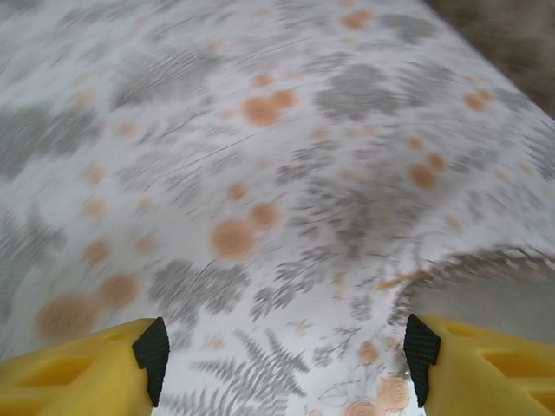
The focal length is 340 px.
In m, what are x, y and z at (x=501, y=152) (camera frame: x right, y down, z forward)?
(0.330, -0.083, 0.499)

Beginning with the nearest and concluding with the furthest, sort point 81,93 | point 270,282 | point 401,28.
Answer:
point 270,282 → point 81,93 → point 401,28

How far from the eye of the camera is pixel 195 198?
1.095 feet

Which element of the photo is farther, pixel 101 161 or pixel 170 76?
pixel 170 76

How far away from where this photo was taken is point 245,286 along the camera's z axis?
30.5 cm

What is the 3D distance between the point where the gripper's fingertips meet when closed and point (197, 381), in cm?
20.5

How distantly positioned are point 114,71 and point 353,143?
11.62 inches

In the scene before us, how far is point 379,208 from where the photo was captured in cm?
38.8

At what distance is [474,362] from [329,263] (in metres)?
0.274

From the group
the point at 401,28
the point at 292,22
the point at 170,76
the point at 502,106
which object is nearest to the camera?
the point at 170,76

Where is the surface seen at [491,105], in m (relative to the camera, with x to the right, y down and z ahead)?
(0.349, -0.171, 0.553)

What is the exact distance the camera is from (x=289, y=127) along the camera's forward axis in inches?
16.16

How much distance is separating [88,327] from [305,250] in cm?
19.8

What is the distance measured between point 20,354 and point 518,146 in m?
0.653

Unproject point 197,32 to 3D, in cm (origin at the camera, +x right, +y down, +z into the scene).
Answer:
(-11.2, -23.7, 45.0)

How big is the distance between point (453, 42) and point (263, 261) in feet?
1.892

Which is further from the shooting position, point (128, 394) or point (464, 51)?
point (464, 51)

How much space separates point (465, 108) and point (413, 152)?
163mm

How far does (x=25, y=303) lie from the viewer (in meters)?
0.254

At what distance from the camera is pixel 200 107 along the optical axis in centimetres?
39.0

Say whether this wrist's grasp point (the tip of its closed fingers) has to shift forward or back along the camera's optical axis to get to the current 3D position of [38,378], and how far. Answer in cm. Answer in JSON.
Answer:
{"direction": "back", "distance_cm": 2.7}

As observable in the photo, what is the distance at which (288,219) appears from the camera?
34.9 cm

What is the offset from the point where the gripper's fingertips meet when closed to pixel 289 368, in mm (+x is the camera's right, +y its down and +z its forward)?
(6, 100, 188)

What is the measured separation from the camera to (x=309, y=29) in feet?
1.708

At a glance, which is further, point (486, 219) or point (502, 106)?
point (502, 106)

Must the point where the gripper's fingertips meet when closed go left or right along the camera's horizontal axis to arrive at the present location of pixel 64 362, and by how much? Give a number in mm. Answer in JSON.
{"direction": "left", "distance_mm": 48}

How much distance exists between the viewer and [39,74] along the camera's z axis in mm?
355
